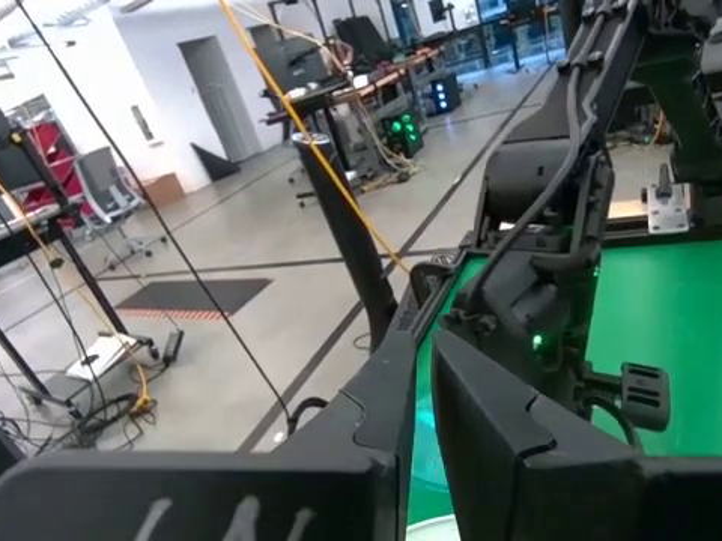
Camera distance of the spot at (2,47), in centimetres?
513.8
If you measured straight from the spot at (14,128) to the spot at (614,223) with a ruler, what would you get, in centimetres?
267.0
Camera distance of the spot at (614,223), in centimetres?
75.6
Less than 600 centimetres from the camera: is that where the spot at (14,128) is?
Yes.
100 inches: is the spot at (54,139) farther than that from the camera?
Yes.
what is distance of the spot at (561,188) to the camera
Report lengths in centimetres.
28.9
